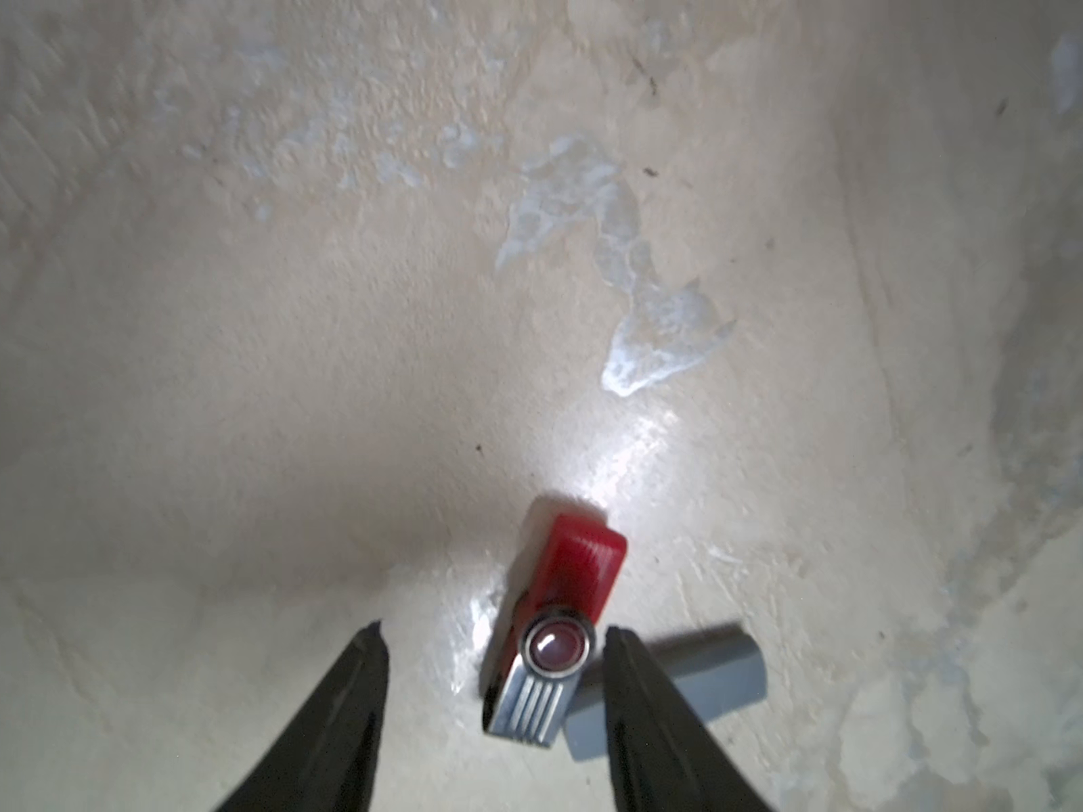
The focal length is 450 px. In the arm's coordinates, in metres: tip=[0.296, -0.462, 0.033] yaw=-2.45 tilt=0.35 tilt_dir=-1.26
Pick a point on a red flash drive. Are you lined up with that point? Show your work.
Red flash drive: pixel (549, 647)
Where the gripper would land: (496, 615)
Offset right in the picture ≈ 0.012 m
Offset up in the picture ≈ -0.005 m
Picture right, in the arm's axes = (cos(yaw), sin(yaw)) = (cos(-2.45), sin(-2.45)) = (-0.770, -0.638)
Picture up, in the arm's axes = (-sin(yaw), cos(yaw)) = (0.638, -0.770)
Move = offset right × picture right + offset up × picture up = 0.012 × (-0.770, -0.638) + (-0.005) × (0.638, -0.770) = (-0.012, -0.004) m
Target = tip + move = (0.296, -0.462) + (-0.012, -0.004) = (0.284, -0.466) m
Length of the move = √((-0.012)² + (-0.004)²) = 0.013 m
Lined up (within 0.02 m)? 0.013 < 0.02, so yes
